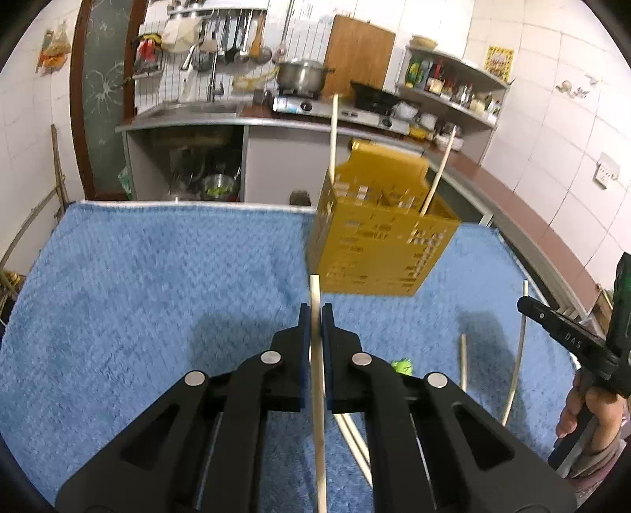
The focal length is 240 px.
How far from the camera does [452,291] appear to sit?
1.144 feet

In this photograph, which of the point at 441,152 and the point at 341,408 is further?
the point at 441,152

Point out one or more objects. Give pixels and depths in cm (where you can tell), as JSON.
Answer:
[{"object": "yellow perforated utensil holder", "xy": [375, 233], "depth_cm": 24.2}, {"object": "kitchen counter", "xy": [245, 120], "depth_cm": 87.0}, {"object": "blue mat", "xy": [157, 284], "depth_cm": 24.7}, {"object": "pale chopstick", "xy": [318, 394]}]

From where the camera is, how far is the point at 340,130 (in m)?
0.98

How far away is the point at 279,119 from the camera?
91.1 centimetres

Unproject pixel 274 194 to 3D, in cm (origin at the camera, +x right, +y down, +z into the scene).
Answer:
(-21.1, -29.8, 123.5)

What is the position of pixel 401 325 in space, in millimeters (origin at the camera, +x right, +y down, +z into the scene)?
(108, 92, 283)

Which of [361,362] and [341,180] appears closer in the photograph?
[361,362]

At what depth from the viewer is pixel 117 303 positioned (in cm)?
21.1

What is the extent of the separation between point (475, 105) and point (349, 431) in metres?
1.72

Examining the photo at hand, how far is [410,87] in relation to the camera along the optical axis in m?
1.29

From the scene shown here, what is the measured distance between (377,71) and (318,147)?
2.692ft

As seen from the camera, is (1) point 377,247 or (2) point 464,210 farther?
(2) point 464,210

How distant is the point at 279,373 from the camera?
69 mm

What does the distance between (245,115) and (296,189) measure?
473mm

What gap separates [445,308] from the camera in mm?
318

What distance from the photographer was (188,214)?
0.35 metres

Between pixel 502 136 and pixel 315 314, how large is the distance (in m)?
1.74
